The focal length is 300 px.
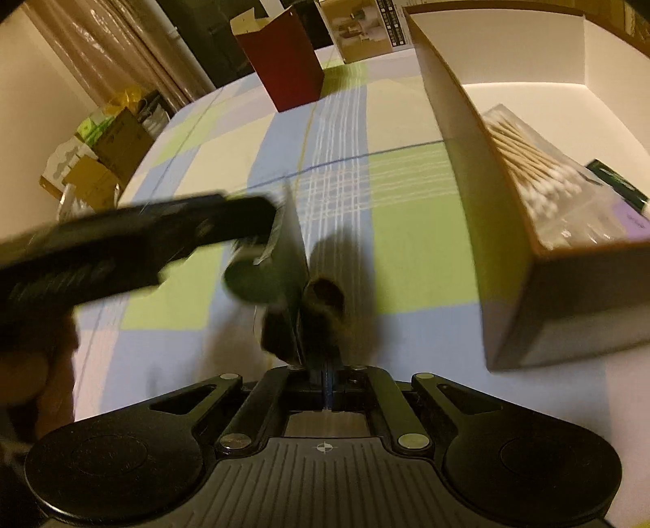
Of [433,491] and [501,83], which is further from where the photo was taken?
[501,83]

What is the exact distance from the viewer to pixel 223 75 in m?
1.54

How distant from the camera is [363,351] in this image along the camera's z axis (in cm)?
20.4

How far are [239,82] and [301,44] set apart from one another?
34.9cm

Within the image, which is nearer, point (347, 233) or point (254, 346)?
point (254, 346)

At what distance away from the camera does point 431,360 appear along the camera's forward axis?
0.601ft

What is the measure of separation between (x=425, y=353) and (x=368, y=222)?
0.12 meters

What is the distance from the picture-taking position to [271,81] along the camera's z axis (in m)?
0.36

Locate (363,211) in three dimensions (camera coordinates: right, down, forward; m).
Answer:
(0.035, -0.062, 0.267)

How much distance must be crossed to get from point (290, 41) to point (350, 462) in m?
0.45

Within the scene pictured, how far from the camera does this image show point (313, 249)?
266 mm

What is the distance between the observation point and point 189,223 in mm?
116

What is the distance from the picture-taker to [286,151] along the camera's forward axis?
14.33 inches

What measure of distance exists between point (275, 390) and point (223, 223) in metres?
0.09

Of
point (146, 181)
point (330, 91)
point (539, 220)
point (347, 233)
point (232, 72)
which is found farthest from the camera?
point (232, 72)

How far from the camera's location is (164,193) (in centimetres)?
44.6

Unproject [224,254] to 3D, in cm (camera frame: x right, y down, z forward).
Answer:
(-10.5, -2.8, 30.8)
